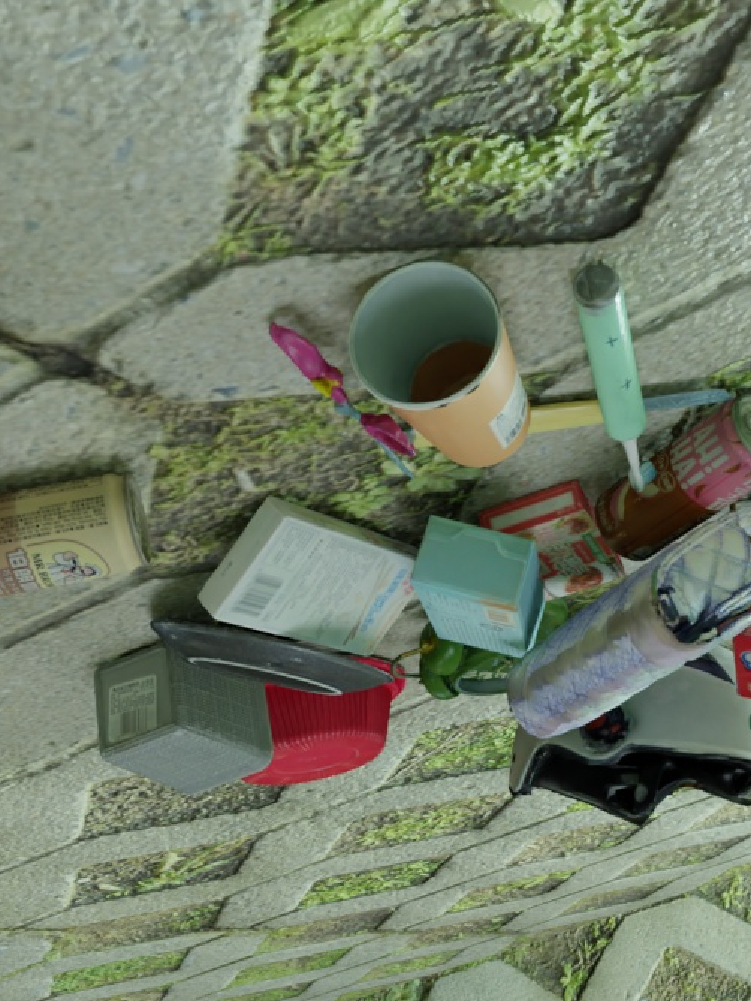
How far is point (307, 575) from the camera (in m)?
0.917
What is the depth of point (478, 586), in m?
0.954
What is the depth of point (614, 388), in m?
0.799
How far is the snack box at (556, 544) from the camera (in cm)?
102.2
